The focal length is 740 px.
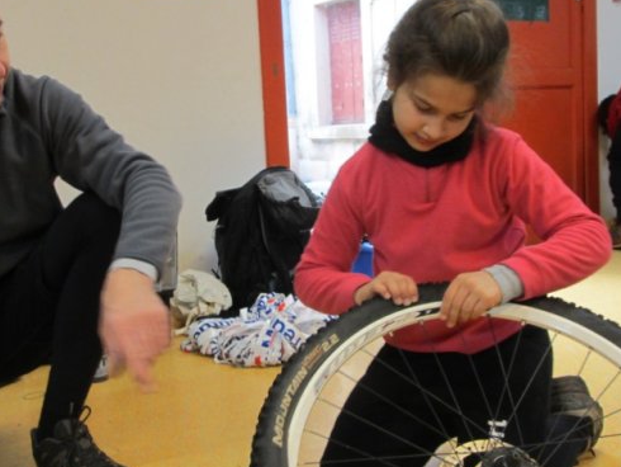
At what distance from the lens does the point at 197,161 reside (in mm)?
2920

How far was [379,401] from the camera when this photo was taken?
124 cm

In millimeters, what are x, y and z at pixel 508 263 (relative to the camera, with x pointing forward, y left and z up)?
(976, -257, -39)

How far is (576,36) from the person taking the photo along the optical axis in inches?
161

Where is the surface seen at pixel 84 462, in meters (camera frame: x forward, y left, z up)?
(1.30, 0.40, -0.41)

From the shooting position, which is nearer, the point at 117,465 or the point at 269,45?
the point at 117,465

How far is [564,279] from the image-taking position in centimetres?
98

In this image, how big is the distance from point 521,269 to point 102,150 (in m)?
0.70

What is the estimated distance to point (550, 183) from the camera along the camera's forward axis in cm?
108

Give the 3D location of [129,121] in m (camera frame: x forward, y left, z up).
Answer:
(2.77, 0.68, 0.42)

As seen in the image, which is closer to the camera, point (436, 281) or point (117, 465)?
point (436, 281)

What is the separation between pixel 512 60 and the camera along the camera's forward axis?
44.5 inches

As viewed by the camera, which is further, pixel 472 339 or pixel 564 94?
pixel 564 94

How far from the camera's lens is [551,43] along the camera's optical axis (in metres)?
3.99

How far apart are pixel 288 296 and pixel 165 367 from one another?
0.59 meters

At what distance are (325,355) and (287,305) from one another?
1.50 metres

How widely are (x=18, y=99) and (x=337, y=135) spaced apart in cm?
431

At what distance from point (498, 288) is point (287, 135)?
2.26 meters

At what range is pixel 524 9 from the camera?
3.88 metres

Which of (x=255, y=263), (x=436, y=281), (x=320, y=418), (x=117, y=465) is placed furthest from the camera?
(x=255, y=263)

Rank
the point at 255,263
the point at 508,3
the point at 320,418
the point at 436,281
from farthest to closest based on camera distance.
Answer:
the point at 508,3 > the point at 255,263 > the point at 320,418 > the point at 436,281

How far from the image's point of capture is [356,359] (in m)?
2.03

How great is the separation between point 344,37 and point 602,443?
441 cm
